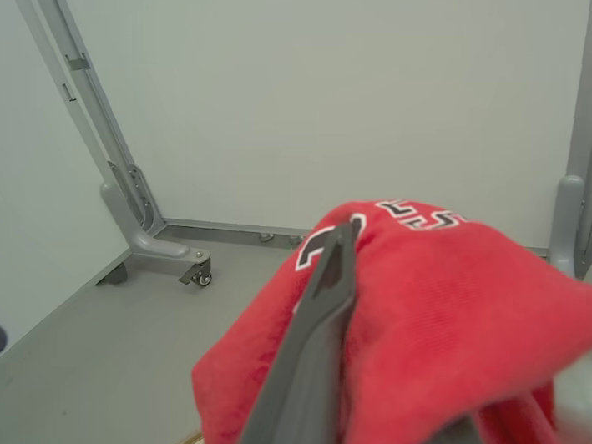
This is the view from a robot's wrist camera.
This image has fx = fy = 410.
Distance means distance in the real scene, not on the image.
Prompt: How far does pixel (108, 300) sit from pixel (102, 388)?
Response: 265 millimeters

Prompt: How far does pixel (576, 215) sit from pixel (453, 401)?
Response: 748 millimeters

Prompt: How far does pixel (587, 53) sit from pixel (531, 133)?
Response: 139 millimeters

Prompt: What's the z-distance of pixel (531, 133) from the camera?
Response: 622 millimeters

Prompt: From where this photo was taken, how far away is pixel (102, 388)?
Response: 806 millimeters

Prompt: Depth of pixel (315, 203) from the viewer?
Response: 892 millimeters

